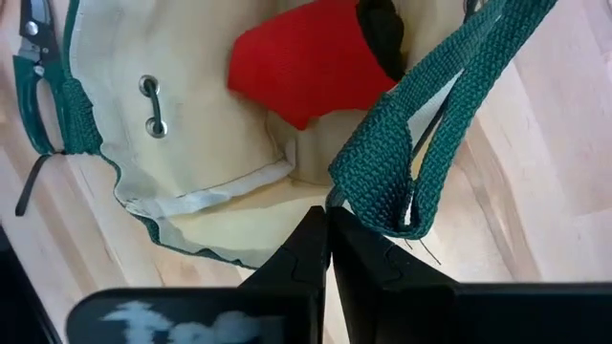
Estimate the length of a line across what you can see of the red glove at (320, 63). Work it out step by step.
Actual span ≈ 7.3 cm
Edges: (250, 98), (366, 41)
Span in pixels = √((366 − 250)² + (98 − 41)²) = 129 px
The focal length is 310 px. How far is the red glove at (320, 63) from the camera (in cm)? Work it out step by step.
Distance from the camera = focal length × actual span / span in pixels = 310 × 7.3 / 129 = 17.5 cm
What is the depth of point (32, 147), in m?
0.33
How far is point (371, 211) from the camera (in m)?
0.09
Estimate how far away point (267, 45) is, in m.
0.17
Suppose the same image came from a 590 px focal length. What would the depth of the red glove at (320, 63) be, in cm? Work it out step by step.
Distance from the camera = focal length × actual span / span in pixels = 590 × 7.3 / 129 = 33.4 cm
